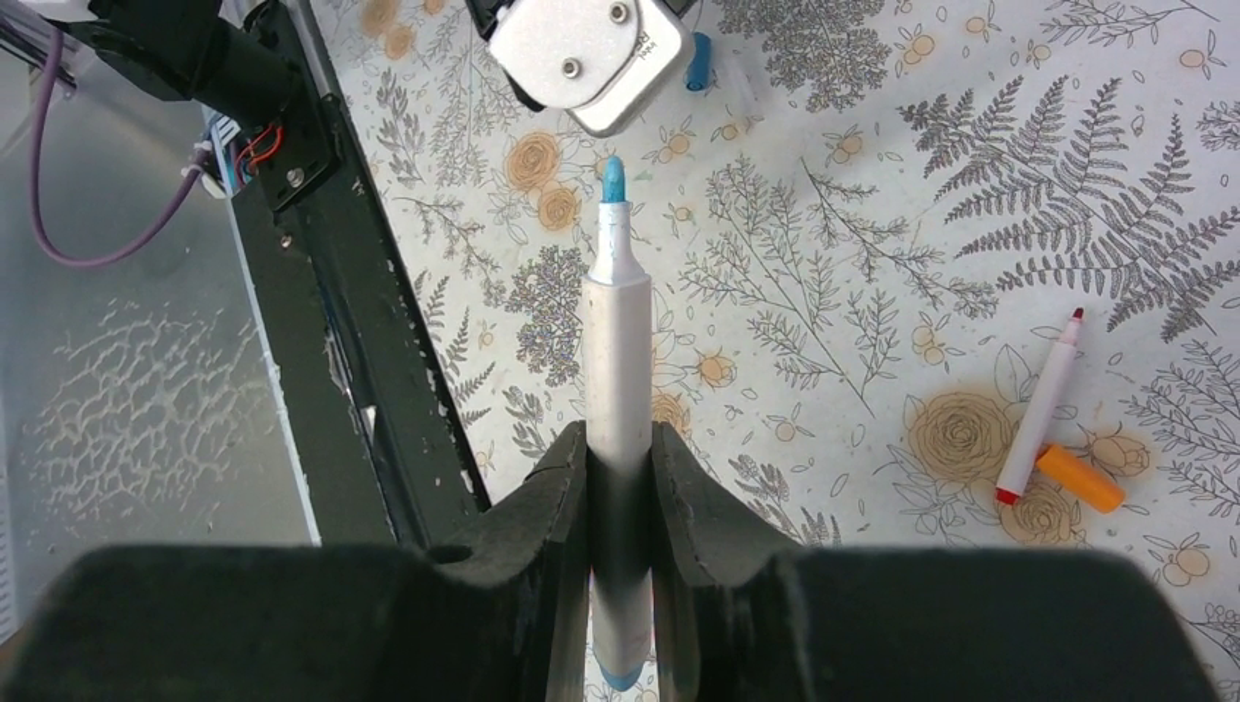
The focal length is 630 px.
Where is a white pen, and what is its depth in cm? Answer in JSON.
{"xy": [617, 337], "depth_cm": 11.0}
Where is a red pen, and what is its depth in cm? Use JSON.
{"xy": [1038, 410], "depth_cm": 26.1}
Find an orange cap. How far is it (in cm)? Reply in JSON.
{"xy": [1079, 477], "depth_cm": 25.0}
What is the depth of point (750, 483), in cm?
31.0
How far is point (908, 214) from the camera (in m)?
0.30
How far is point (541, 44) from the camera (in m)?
0.18
